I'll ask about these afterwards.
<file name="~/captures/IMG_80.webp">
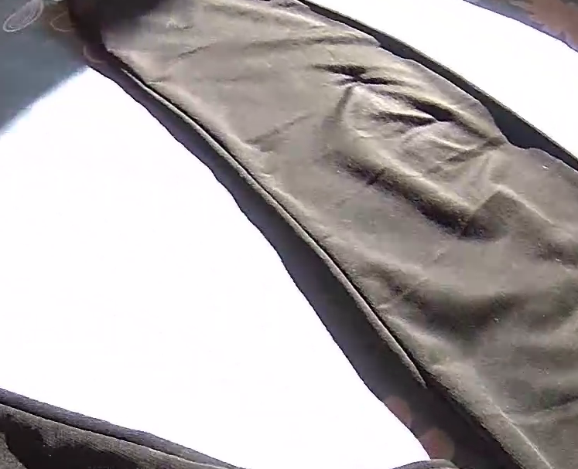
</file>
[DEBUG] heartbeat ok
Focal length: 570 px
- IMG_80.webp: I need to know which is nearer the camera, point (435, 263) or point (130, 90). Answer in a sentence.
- Measured from the camera, the closer of point (435, 263) and point (130, 90) is point (435, 263).
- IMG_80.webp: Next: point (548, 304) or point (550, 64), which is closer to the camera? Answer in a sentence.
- Of point (548, 304) and point (550, 64), the lower depth value goes to point (548, 304).
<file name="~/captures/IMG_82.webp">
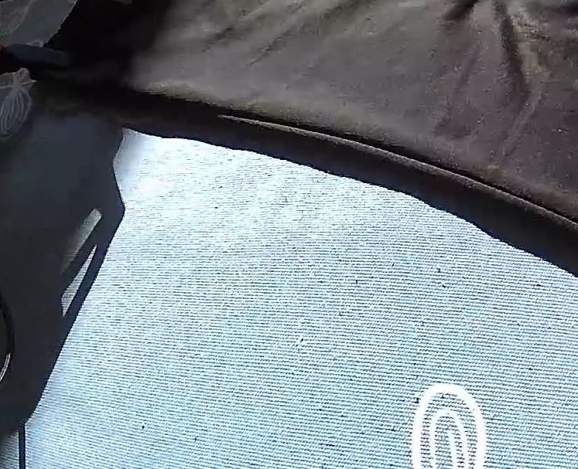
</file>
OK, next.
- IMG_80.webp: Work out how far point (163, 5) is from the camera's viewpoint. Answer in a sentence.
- From the lens, point (163, 5) is about 52.0 centimetres away.
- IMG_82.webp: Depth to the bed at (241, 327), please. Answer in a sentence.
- The scene depth at the bed at (241, 327) is 24.8 centimetres.
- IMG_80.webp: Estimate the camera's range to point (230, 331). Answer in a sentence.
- Along the camera's viewing axis, point (230, 331) is 29.4 centimetres out.
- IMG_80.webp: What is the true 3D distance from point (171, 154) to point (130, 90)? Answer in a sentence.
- Point (171, 154) and point (130, 90) are 8.8 centimetres apart.
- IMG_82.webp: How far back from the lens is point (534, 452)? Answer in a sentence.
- Seen from the camera, point (534, 452) lies at a depth of 18.3 centimetres.
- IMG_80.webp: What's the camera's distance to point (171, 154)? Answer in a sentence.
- Along the camera's viewing axis, point (171, 154) is 38.1 centimetres out.
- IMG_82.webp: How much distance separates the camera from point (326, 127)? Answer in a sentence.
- Point (326, 127) sits 29.1 centimetres from the camera.
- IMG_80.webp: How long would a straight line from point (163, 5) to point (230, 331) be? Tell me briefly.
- Straight-line distance, point (163, 5) to point (230, 331): 36.5 centimetres.
